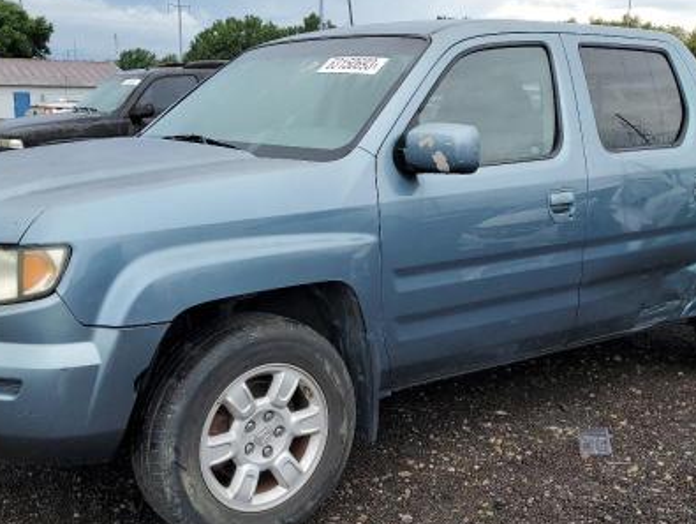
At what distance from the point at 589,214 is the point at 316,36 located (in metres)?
1.50

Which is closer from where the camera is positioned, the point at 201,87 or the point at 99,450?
the point at 99,450

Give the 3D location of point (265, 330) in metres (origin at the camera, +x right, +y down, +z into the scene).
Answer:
(-0.27, 0.23, 3.11)

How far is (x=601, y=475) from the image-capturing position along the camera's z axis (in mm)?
3864

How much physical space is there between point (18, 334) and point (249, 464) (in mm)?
883

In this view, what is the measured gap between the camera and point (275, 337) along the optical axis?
10.2 feet

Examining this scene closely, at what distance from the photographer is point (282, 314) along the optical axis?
3.43 meters

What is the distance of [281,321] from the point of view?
319 cm

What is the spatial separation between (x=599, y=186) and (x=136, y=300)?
2175 mm

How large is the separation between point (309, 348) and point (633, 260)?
182cm

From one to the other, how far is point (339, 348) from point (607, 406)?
1.82m

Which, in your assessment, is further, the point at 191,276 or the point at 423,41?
the point at 423,41

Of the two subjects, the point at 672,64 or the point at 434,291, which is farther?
the point at 672,64

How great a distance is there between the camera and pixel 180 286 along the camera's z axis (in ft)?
9.51

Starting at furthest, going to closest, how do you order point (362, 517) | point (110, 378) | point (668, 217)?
point (668, 217) > point (362, 517) > point (110, 378)

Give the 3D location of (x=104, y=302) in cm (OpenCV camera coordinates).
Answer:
(-72, 12, 279)

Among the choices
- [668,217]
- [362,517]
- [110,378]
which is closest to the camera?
[110,378]

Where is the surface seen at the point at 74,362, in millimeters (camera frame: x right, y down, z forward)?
(-796, 293, 2748)

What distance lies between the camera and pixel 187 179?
3.13 meters

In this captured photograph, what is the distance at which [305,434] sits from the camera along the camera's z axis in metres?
3.28

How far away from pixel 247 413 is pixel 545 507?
1.25 metres

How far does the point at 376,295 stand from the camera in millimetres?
3409

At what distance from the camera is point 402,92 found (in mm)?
3610
